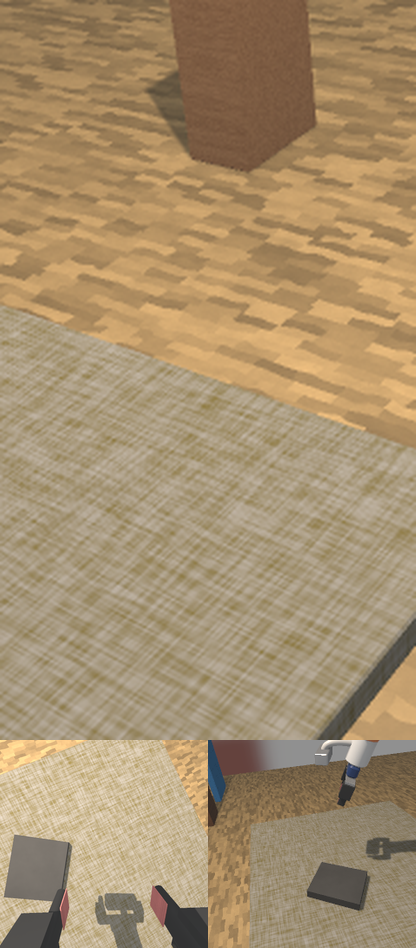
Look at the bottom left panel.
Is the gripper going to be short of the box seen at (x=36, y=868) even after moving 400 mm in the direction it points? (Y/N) N
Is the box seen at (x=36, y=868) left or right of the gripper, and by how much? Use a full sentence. To be in line with the box seen at (x=36, y=868), the fingertips should slide 5.3 in to the left.
